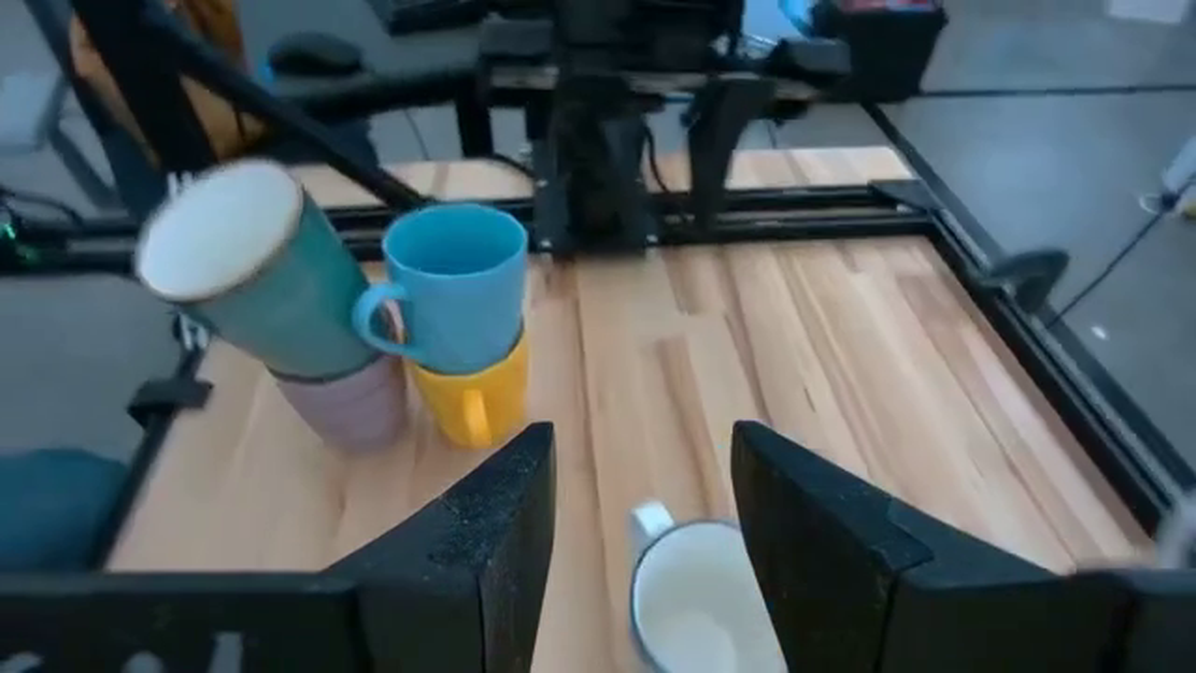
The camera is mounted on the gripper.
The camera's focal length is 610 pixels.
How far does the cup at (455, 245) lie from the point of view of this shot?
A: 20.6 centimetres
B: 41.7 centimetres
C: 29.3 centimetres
B: 41.7 centimetres
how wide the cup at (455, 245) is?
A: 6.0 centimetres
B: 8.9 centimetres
B: 8.9 centimetres
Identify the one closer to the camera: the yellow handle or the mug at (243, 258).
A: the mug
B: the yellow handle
A: the mug
